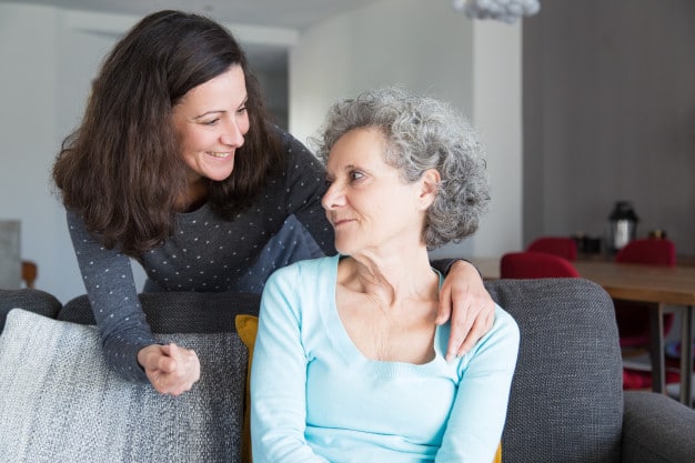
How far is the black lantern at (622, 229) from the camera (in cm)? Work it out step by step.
Endpoints: (620, 200), (617, 251)
Physical span ≈ 36.0 cm
Span in pixels = √((620 - 617)² + (251 - 200)²) = 51 px
Focal length ≈ 850 px
Depth = focal length × physical span / span in pixels = 850 × 36.0 / 51 = 600.0 cm
